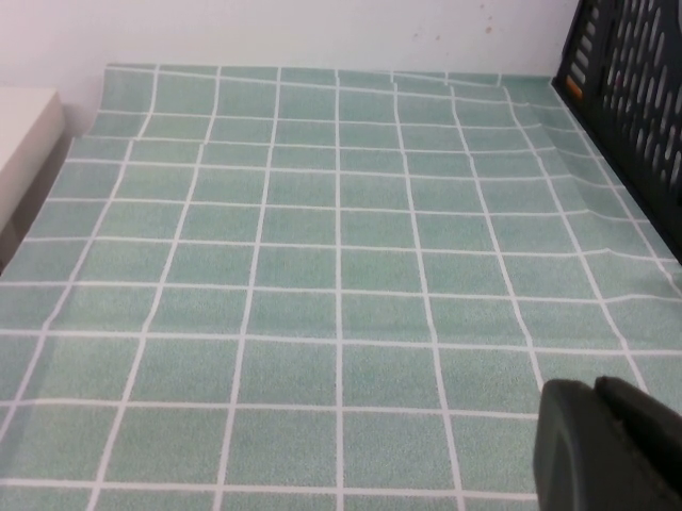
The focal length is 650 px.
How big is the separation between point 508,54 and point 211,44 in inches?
10.28

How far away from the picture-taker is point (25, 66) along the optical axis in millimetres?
546

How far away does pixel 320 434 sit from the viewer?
291 millimetres

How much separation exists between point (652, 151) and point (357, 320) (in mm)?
242

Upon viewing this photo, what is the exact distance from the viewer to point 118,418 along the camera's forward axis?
0.292m

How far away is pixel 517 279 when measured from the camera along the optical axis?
14.95 inches

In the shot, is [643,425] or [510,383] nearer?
[643,425]

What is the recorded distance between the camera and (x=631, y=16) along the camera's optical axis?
0.471m

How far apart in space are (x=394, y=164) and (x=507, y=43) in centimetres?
19.5

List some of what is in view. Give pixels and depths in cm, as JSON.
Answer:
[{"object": "pale block", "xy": [22, 137], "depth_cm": 48.7}]

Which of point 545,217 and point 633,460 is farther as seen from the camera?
point 545,217

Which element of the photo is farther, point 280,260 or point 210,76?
point 210,76

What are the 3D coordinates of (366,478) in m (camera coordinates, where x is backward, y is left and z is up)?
(-0.275, -0.010, -0.092)

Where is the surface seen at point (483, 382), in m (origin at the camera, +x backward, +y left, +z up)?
(-0.319, -0.069, -0.060)

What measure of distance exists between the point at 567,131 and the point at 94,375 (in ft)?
1.312

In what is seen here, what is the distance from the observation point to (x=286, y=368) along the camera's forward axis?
0.319 m

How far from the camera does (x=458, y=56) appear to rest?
0.580 meters

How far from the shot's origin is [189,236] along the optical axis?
1.296 feet
